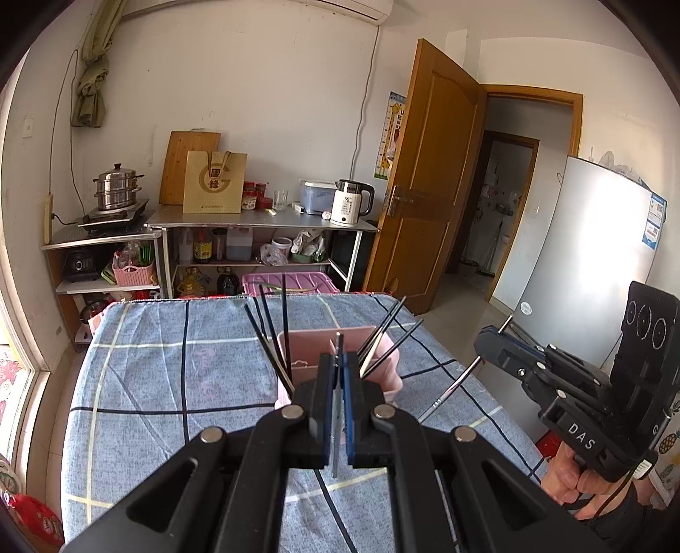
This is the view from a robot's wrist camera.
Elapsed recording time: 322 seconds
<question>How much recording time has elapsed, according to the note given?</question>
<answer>The elapsed recording time is 322 seconds.</answer>
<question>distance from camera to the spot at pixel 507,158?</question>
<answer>Somewhere near 2.55 metres.</answer>
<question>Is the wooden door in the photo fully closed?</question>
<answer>No, it's open.</answer>
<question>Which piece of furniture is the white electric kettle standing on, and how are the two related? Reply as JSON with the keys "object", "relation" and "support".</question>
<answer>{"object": "white electric kettle", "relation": "on", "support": "metal table"}</answer>
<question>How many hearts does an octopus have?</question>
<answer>Three hearts</answer>
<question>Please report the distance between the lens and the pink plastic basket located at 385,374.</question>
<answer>Close to 0.35 metres.</answer>
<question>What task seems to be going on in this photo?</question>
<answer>Someone seems to be using hand-held grippers to put chopsticks into, or take them out of, a container on the table.</answer>
